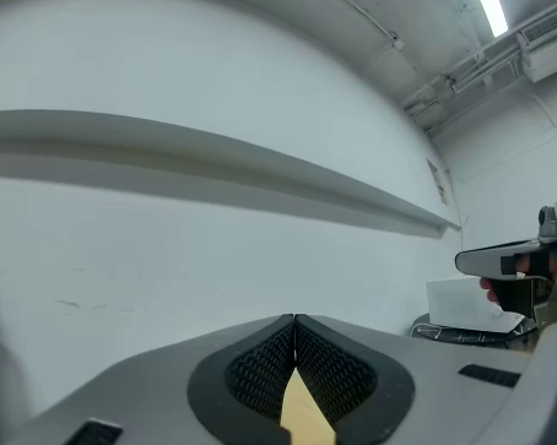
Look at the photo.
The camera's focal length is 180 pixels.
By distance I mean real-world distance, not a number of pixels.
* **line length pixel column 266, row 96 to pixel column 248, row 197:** 0.43 m
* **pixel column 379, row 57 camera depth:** 1.37 m
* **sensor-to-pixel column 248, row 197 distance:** 0.68 m
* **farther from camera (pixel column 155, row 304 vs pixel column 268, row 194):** pixel column 268, row 194
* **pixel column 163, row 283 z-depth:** 0.48 m
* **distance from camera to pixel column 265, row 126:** 0.61 m
